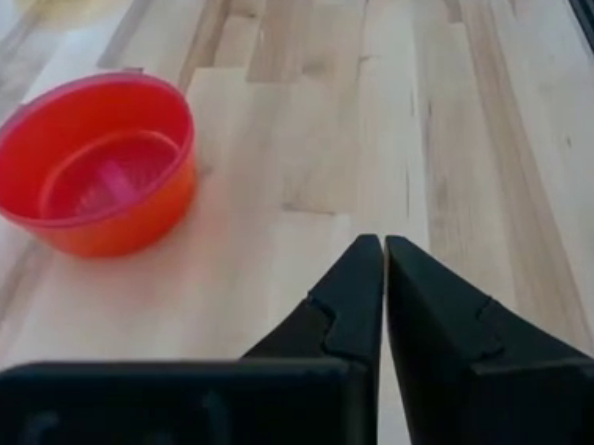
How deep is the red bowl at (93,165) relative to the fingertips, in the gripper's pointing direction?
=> Approximately 24.6 cm.
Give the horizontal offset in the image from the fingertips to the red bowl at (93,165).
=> 18.5 cm to the left.
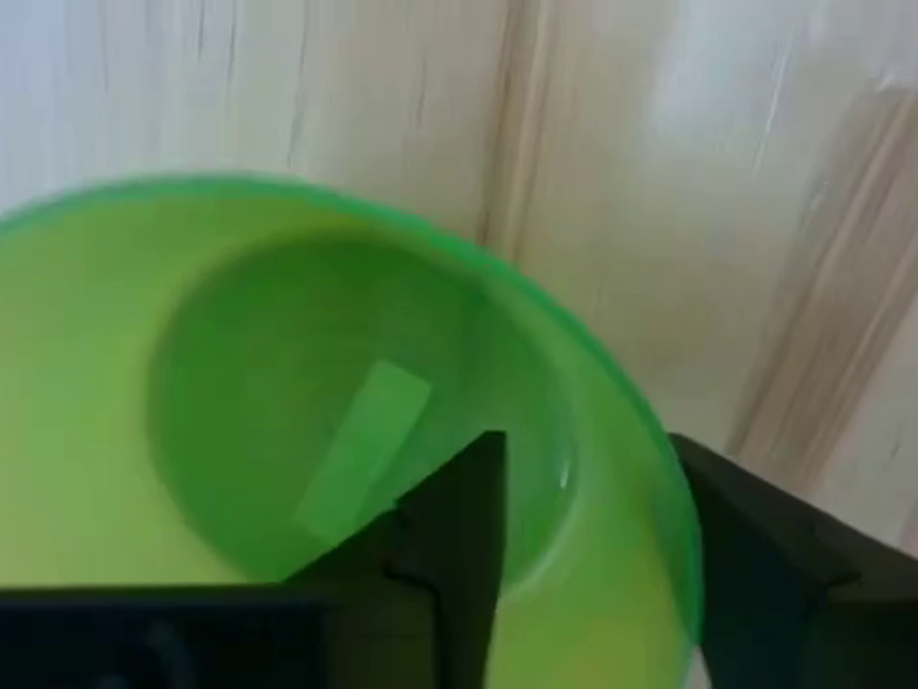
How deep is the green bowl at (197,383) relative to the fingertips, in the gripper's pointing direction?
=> Approximately 2.9 cm.
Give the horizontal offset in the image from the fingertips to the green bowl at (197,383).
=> 8.3 cm to the left.
